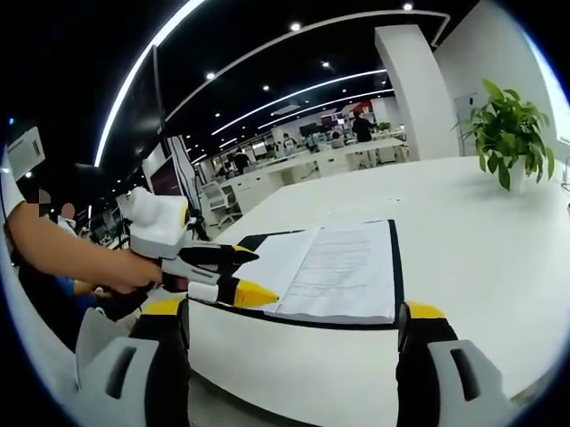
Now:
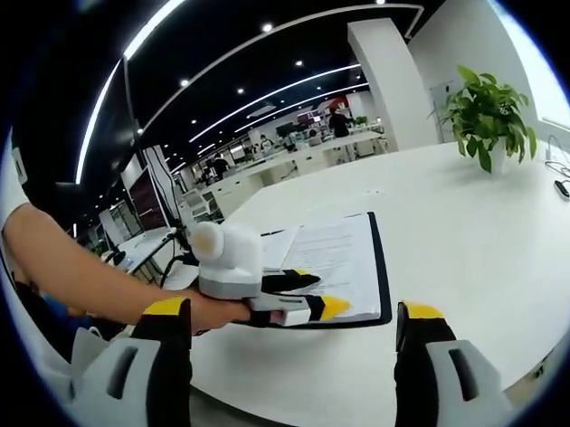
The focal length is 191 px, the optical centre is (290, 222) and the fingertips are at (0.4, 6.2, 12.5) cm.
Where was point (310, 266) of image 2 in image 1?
[330, 267]
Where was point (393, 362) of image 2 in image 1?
[395, 362]
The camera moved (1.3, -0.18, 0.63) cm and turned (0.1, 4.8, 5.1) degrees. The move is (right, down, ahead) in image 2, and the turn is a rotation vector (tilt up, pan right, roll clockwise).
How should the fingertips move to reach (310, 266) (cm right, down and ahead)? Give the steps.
In image 1: (330, 267)
Lens distortion: small
Without the rotation = (330, 267) rotated by (-0.1, -4.8, -5.1) degrees = (317, 264)
Shift in x = 317 - 310 = 7 px, too small to triangulate
Estimated depth: about 35.0 cm
Right of the camera: about 3.9 cm
Down from the camera: about 8.3 cm
From the fingertips = (right, down, depth) - fingertips = (3.9, 8.3, 35.0) - (0.4, 6.2, 12.5) = (3.5, 2.1, 22.5) cm
Is that point where the fingertips would close? no
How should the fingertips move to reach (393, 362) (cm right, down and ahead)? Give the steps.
In image 1: (395, 362)
Lens distortion: too large to triangulate
Estimated depth: about 14.6 cm
Right of the camera: about 11.4 cm
Down from the camera: about 15.6 cm
From the fingertips = (right, down, depth) - fingertips = (11.4, 15.6, 14.6) - (0.4, 6.2, 12.5) = (11.0, 9.4, 2.1) cm
Is that point where the fingertips would close? no
